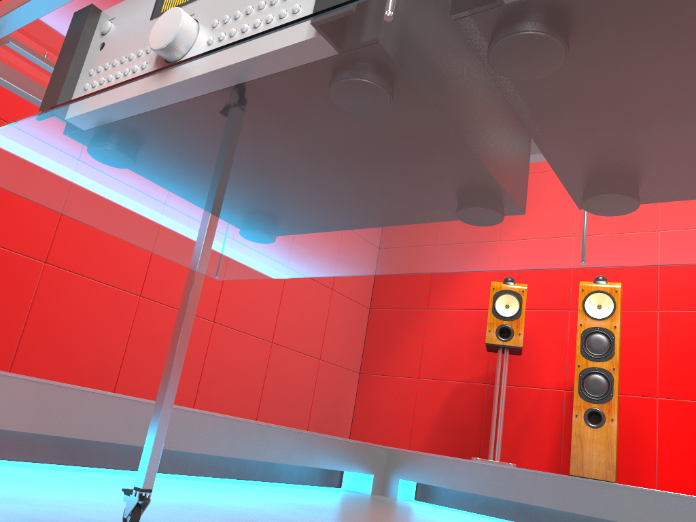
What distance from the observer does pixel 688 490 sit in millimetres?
3119

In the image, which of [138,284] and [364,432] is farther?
[364,432]

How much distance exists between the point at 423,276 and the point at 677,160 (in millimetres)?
3979

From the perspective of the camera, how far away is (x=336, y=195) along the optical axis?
2.27 ft

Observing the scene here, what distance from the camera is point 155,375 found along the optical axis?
120 inches

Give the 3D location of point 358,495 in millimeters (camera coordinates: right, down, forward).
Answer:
(51, 1140, 2926)

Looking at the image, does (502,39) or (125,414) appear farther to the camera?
(125,414)

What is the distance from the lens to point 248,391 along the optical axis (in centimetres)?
356

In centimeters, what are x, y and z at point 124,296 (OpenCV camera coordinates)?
(-108, 17, 291)

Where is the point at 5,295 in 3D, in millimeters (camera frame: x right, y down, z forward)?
(-1399, 140, 2463)

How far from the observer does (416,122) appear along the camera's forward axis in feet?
1.68

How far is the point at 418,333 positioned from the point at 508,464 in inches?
53.1

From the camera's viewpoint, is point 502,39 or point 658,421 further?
point 658,421

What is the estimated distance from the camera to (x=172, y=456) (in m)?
2.38

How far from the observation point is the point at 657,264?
28.7 inches

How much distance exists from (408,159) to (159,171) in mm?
309

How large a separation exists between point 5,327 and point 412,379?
2.62 metres

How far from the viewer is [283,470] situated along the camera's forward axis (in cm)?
289

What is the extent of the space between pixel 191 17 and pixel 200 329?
287cm

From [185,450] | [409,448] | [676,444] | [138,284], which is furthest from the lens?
[409,448]

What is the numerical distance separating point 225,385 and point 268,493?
1217mm

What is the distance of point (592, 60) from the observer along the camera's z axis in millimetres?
404

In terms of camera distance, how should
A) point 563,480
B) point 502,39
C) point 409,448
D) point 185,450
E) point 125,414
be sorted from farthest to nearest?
1. point 409,448
2. point 563,480
3. point 185,450
4. point 125,414
5. point 502,39
